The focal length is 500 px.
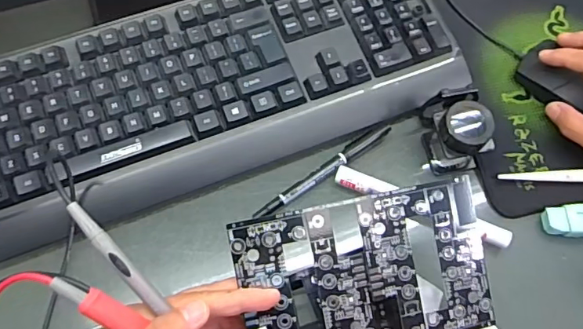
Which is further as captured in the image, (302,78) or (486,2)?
(486,2)

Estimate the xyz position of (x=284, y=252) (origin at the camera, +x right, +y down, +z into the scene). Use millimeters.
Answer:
(-4, 56, 317)

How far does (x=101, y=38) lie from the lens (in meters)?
0.42

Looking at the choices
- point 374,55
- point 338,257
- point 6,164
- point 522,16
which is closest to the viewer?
point 338,257

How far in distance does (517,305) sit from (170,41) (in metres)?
0.35

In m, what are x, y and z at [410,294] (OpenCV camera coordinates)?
(0.079, 0.086, 0.328)

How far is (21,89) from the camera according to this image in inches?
15.92

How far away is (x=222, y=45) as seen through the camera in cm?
42.7

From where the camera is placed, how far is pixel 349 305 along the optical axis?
0.32 m

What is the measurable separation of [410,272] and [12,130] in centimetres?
31.6

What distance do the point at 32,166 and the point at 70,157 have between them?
1.24 inches

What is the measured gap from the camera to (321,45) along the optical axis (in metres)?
0.44

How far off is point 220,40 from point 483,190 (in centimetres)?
25.2

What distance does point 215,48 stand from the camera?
0.42 m

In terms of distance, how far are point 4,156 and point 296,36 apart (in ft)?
0.82

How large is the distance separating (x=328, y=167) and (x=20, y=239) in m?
0.24

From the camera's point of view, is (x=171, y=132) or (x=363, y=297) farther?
(x=171, y=132)

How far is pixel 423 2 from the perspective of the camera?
0.46 m

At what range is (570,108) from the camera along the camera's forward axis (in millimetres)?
416

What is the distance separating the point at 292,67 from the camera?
427 millimetres

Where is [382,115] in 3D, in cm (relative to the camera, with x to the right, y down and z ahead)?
(7.8, -4.2, 43.6)

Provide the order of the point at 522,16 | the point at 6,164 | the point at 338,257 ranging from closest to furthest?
the point at 338,257, the point at 6,164, the point at 522,16

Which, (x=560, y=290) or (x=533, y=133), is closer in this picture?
(x=560, y=290)
